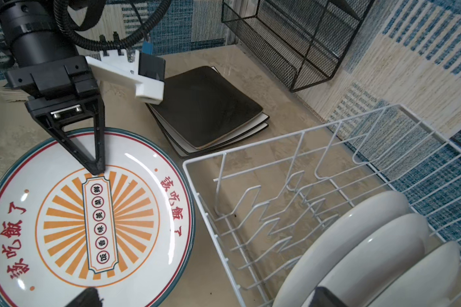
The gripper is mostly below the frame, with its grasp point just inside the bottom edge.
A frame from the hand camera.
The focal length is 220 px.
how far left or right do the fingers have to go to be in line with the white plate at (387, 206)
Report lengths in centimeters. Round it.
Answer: 16 cm right.
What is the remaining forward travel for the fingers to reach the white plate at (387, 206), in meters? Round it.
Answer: Roughly 0.10 m.
